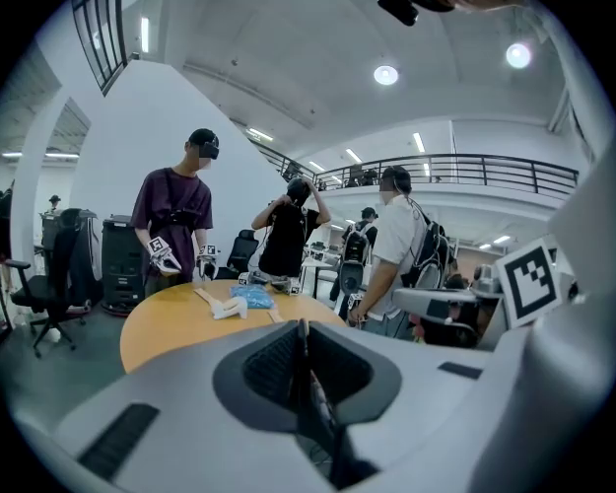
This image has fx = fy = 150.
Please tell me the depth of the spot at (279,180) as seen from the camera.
2.792m

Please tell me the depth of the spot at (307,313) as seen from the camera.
0.747m

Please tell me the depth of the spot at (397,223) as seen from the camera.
0.644m

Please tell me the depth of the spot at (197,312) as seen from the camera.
0.512m

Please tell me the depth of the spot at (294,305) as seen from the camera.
0.814m

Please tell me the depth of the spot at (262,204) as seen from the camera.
2.609m

